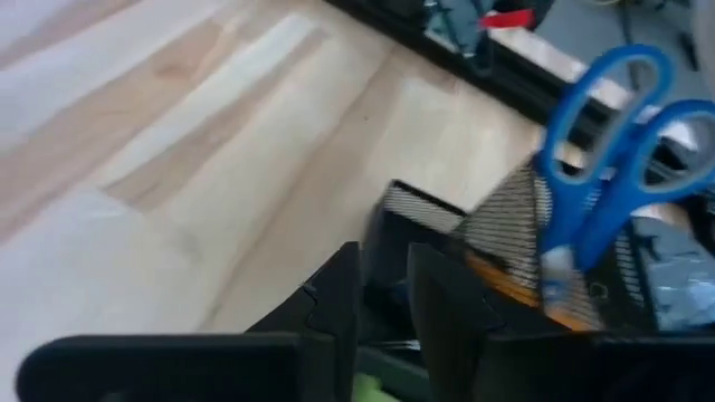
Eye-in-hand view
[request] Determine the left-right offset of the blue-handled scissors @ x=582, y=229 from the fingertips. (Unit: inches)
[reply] Right: 3.8 in
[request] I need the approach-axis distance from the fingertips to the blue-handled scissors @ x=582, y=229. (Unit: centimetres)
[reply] 5.7 cm
